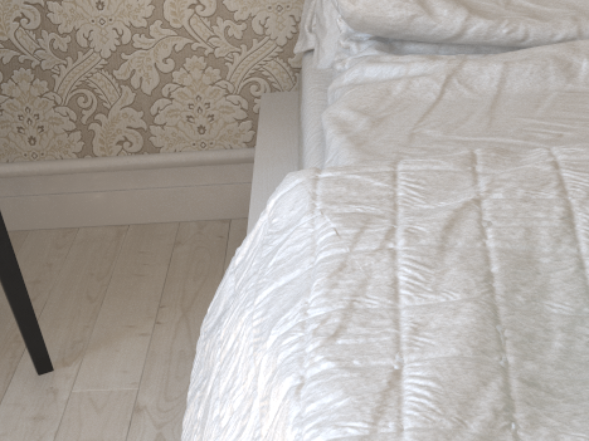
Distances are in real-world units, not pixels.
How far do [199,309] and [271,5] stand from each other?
64 centimetres

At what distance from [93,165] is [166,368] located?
0.64 m

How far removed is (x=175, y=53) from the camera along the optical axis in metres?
2.29

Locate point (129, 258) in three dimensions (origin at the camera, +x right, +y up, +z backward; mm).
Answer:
(-339, -77, -2286)

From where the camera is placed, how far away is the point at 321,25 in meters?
1.93

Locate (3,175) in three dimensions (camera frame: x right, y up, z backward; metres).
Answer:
(-0.63, 0.10, -2.39)

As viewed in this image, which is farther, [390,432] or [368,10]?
[368,10]

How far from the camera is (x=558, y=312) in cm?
95

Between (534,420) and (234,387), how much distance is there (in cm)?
31

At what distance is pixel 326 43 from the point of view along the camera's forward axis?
75.3 inches

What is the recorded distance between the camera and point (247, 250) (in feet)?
4.04

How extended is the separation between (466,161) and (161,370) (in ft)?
2.89

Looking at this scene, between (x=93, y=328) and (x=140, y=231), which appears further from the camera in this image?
(x=140, y=231)

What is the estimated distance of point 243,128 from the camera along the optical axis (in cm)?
236

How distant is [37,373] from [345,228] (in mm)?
997

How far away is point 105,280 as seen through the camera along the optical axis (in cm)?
220

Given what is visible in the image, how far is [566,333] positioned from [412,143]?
21.1 inches

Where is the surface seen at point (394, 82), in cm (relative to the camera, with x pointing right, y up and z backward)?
(14, 20, -159)

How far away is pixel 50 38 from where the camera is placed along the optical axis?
7.48 ft

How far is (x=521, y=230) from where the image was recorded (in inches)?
40.7

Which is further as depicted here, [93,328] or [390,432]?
[93,328]

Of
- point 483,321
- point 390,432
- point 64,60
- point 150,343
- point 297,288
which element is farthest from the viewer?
point 64,60

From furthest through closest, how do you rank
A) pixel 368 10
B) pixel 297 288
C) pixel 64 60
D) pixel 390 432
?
pixel 64 60 → pixel 368 10 → pixel 297 288 → pixel 390 432
